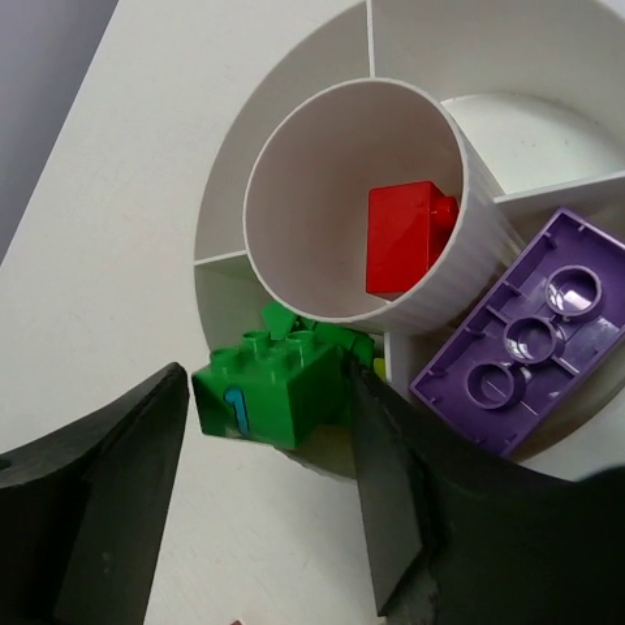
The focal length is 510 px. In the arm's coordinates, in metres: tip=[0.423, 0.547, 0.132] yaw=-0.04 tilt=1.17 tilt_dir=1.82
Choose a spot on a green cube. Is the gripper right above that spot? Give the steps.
Green cube: at (264, 389)
Where the gripper would land: (267, 376)
Offset right in the picture ≈ 0.011 m
Offset up in the picture ≈ -0.005 m
Picture right, in the arm's axes = (cos(yaw), sin(yaw)) = (cos(-0.04), sin(-0.04)) = (0.999, -0.040)
Picture up, in the arm's axes = (-sin(yaw), cos(yaw)) = (0.040, 0.999)
Move = offset right * picture right + offset up * picture up = 0.011 * (0.999, -0.040) + (-0.005) * (0.040, 0.999) = (0.011, -0.005) m
Target = tip + move = (0.423, 0.547) + (0.011, -0.005) = (0.434, 0.542) m
Length of the move = sqrt(0.011^2 + (-0.005)^2) = 0.012 m
Lined up (within 0.02 m)? 0.012 < 0.02, so yes
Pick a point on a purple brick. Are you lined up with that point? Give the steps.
Purple brick: at (577, 289)
Where the gripper would land: (267, 376)
Offset right in the picture ≈ 0.079 m
Offset up in the picture ≈ 0.021 m
Picture right, in the arm's axes = (cos(yaw), sin(yaw)) = (cos(-0.04), sin(-0.04)) = (0.999, -0.040)
Picture up, in the arm's axes = (-sin(yaw), cos(yaw)) = (0.040, 0.999)
Move = offset right * picture right + offset up * picture up = 0.079 * (0.999, -0.040) + 0.021 * (0.040, 0.999) = (0.080, 0.018) m
Target = tip + move = (0.423, 0.547) + (0.080, 0.018) = (0.503, 0.565) m
Length of the move = sqrt(0.080^2 + 0.018^2) = 0.082 m
Lined up (within 0.02 m)? 0.082 >= 0.02, so no
